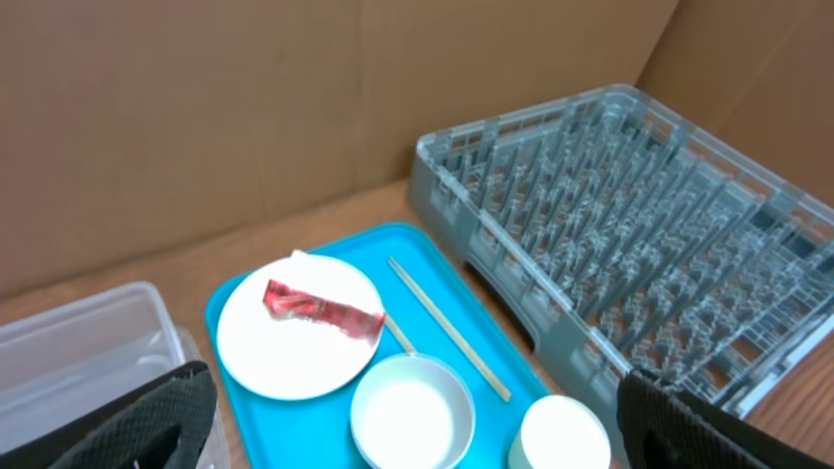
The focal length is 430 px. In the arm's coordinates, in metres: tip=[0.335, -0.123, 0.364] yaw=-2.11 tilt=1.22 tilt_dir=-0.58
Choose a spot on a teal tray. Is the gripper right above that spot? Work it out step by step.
Teal tray: pixel (293, 431)
Spot straight below the gripper: below the image
Gap right in the image ~ -0.082 m
Gap up in the image ~ 0.110 m
Image right, in the arm's axes = (cos(yaw), sin(yaw)) = (cos(-2.11), sin(-2.11)) = (-0.513, -0.858)
Image up, in the arm's axes = (-sin(yaw), cos(yaw)) = (0.858, -0.513)
Move = gap right * image right + gap up * image up = -0.082 * (-0.513, -0.858) + 0.110 * (0.858, -0.513) = (0.136, 0.014) m
Goal = tip + move = (0.335, -0.123) + (0.136, 0.014) = (0.471, -0.109) m
Length of the move = sqrt(0.136**2 + 0.014**2) = 0.137 m
Lined up (within 0.02 m)? 0.137 >= 0.02, so no
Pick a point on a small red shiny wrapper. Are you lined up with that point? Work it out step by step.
Small red shiny wrapper: pixel (291, 304)
Spot straight below the gripper: below the image
Gap right in the image ~ -0.103 m
Gap up in the image ~ 0.224 m
Image right, in the arm's axes = (cos(yaw), sin(yaw)) = (cos(-2.11), sin(-2.11)) = (-0.513, -0.858)
Image up, in the arm's axes = (-sin(yaw), cos(yaw)) = (0.858, -0.513)
Move = gap right * image right + gap up * image up = -0.103 * (-0.513, -0.858) + 0.224 * (0.858, -0.513) = (0.245, -0.027) m
Goal = tip + move = (0.335, -0.123) + (0.245, -0.027) = (0.580, -0.150) m
Length of the move = sqrt(0.245**2 + (-0.027)**2) = 0.246 m
Lined up (within 0.02 m)? 0.246 >= 0.02, so no
